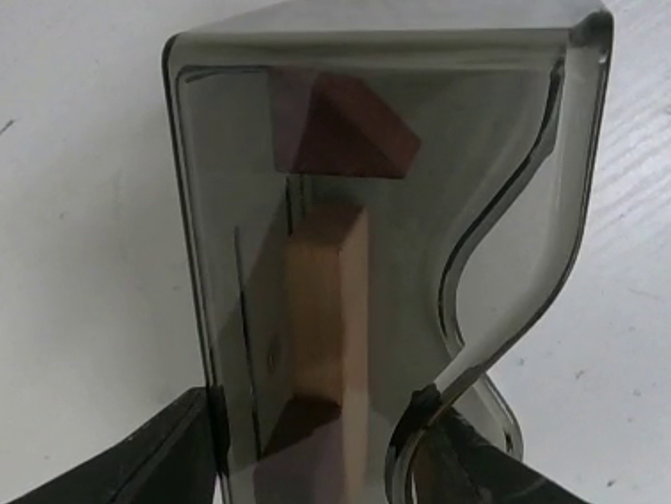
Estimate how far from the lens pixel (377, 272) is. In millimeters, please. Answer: About 132 millimeters.
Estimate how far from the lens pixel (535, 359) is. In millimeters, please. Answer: About 210 millimeters.
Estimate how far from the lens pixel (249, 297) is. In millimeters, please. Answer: About 130 millimeters.
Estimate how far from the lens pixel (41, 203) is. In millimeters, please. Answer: About 189 millimeters.
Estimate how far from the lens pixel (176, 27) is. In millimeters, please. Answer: About 171 millimeters.
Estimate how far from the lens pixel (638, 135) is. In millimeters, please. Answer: About 183 millimeters.
